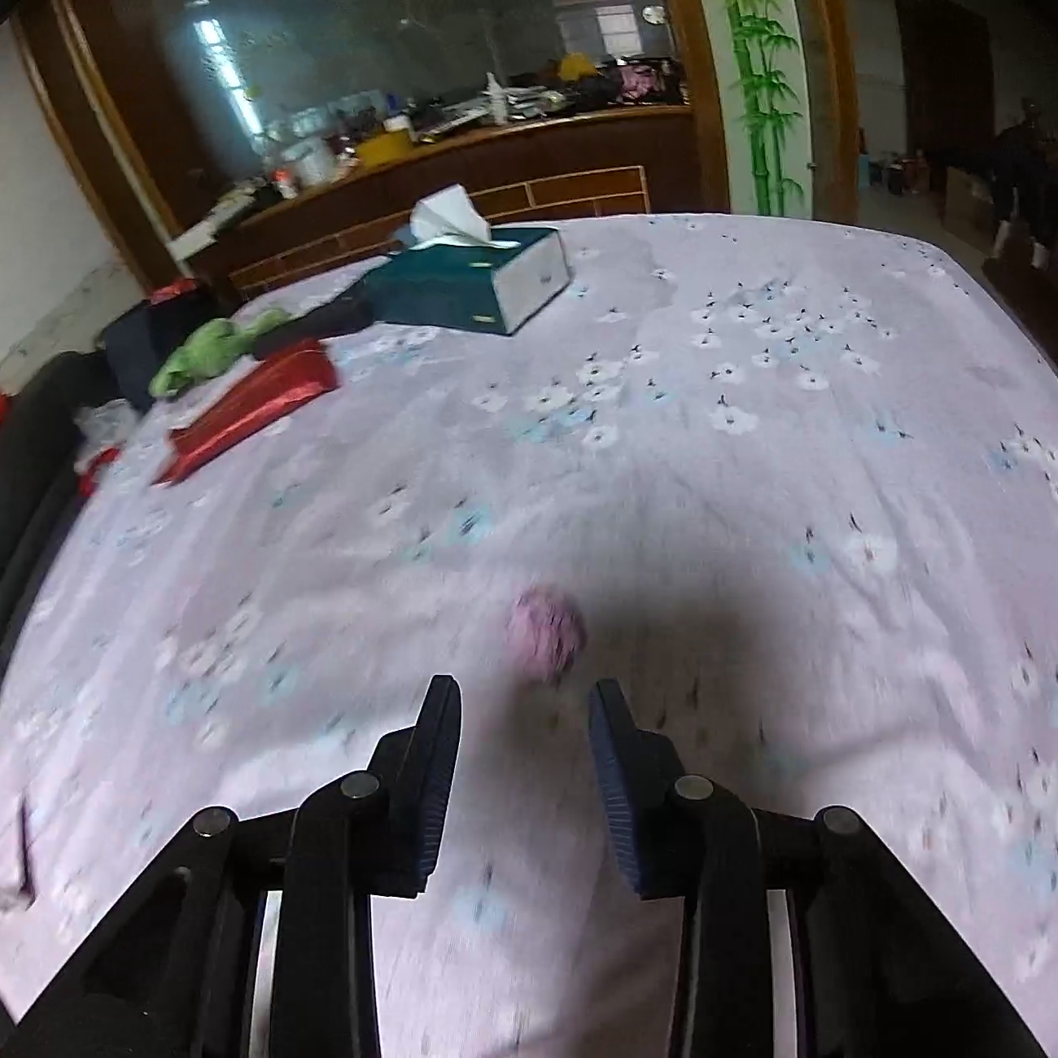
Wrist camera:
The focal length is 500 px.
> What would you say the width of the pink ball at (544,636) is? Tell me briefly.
30mm
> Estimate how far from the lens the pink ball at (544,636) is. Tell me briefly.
About 173mm.
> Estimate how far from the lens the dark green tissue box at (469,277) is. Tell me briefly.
294mm from the camera.
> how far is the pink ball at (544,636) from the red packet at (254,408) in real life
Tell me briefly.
Around 306mm, point to point.
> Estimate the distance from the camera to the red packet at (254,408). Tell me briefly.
Its depth is about 336mm.
